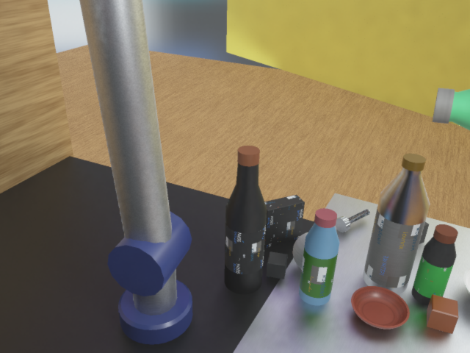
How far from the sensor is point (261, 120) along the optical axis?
3851 mm

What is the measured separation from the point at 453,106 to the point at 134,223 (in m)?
0.36

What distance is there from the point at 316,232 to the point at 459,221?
225.9 cm

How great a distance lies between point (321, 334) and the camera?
61.5cm

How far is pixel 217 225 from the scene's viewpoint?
0.84 meters

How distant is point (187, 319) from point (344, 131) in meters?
3.27

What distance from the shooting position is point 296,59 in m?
5.09

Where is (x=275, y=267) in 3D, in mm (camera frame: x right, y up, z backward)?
(64, -144, -703)

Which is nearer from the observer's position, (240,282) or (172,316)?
(172,316)

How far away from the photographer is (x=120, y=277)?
21.96 inches

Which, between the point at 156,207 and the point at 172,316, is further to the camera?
the point at 172,316

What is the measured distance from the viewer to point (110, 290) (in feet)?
2.23

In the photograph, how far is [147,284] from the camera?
1.795ft

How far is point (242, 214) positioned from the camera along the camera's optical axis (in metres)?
0.61

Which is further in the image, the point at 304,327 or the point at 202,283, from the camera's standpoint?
the point at 202,283

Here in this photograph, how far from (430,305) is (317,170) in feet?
8.03

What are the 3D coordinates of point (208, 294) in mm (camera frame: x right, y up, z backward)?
(-41, -181, -679)
